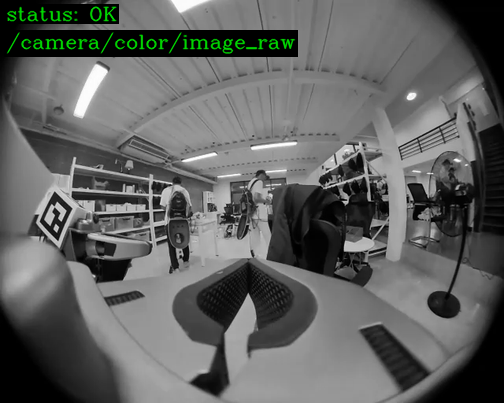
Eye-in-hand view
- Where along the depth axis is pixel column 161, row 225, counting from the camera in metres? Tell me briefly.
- About 3.38 m.
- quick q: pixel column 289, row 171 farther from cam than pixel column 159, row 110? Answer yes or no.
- yes
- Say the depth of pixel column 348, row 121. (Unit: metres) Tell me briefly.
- Looks like 2.15 m.
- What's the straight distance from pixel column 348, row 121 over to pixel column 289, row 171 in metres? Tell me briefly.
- I'd say 3.26 m.
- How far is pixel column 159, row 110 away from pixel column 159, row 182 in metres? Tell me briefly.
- Estimated: 2.22 m.
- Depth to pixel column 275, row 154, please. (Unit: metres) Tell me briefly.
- Its depth is about 4.37 m.
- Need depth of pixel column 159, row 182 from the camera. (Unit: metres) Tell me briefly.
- Maybe 3.10 m.
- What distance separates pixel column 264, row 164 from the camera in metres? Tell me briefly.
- It's roughly 5.18 m from the lens.
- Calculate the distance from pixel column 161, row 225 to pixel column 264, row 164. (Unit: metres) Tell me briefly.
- That's roughly 4.70 m.
